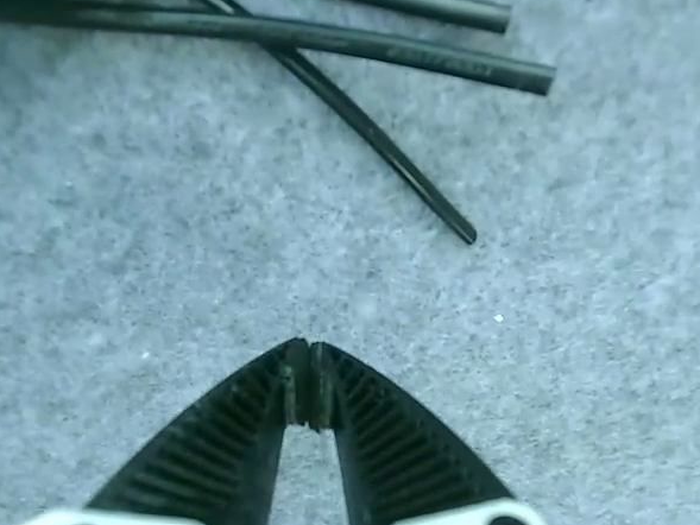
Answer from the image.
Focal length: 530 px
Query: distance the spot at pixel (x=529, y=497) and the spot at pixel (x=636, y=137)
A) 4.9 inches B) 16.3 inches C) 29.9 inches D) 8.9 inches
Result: A
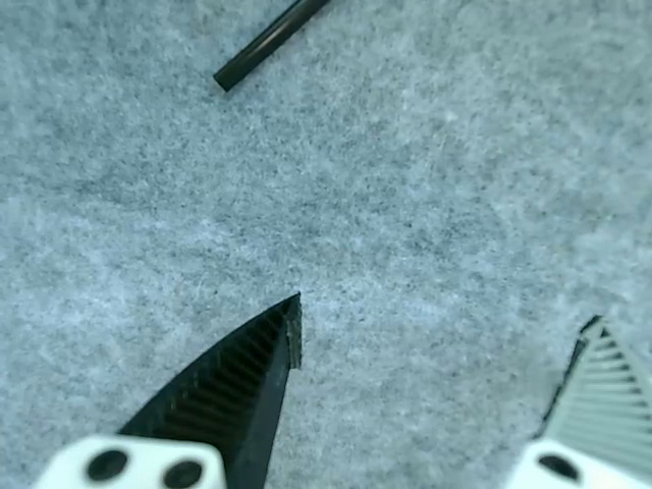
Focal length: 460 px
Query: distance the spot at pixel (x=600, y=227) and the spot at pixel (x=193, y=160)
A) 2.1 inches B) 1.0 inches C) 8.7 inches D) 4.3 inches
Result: D
